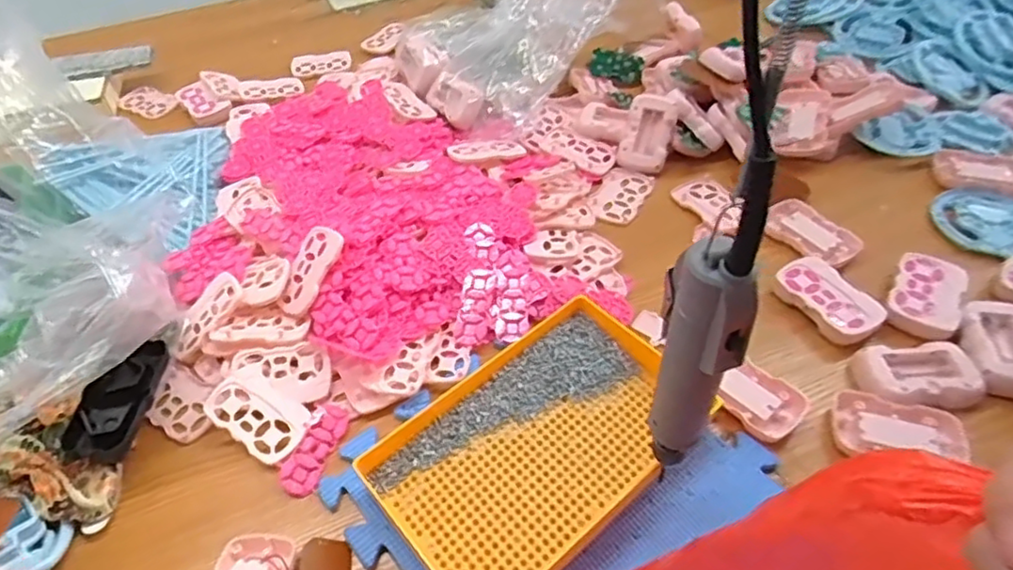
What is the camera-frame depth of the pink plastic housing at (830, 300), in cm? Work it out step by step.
Edges: (782, 267), (870, 335)
Real size across the line of sight ≈ 10.3 cm
Size in pixels = √((870 − 782)² + (335 − 267)²) = 111 px
Focal length ≈ 630 px
Depth = focal length × real size / size in pixels = 630 × 10.3 / 111 = 58.5 cm
